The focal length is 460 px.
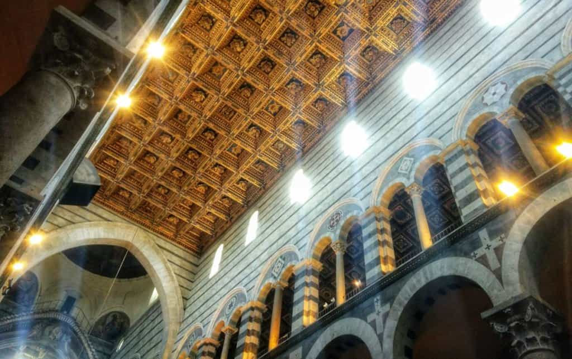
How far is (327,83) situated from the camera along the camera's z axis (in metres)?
13.6

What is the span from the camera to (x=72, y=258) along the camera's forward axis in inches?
906

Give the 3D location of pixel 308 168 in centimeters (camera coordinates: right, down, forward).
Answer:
(68, -33, 1386)

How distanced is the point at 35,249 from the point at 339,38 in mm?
11735

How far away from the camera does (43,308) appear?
813 inches

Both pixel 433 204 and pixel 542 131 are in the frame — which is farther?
pixel 433 204

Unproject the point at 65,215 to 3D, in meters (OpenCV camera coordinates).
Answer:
(-7.83, 1.26, 16.38)

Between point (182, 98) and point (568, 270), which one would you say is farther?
point (182, 98)

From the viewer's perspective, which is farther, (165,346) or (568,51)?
(165,346)

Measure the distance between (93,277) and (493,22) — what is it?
2110 cm

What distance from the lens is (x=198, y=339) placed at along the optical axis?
1403cm

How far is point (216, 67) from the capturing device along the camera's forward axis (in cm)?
1419

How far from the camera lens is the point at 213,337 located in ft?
44.1

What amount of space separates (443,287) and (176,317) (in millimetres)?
11276

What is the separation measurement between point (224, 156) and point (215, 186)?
1307 mm

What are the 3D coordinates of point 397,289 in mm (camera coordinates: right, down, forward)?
(1906, 1878, 7867)

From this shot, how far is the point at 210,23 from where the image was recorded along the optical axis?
13.3 meters

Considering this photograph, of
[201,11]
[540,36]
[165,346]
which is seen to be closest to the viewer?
[540,36]

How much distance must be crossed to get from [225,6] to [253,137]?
172 inches

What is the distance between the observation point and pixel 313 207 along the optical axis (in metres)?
12.3

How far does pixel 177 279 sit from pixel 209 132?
226 inches

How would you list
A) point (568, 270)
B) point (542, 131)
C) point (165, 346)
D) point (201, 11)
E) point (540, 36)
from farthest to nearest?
point (165, 346) > point (201, 11) > point (542, 131) > point (540, 36) > point (568, 270)

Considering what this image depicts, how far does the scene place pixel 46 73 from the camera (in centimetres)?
443
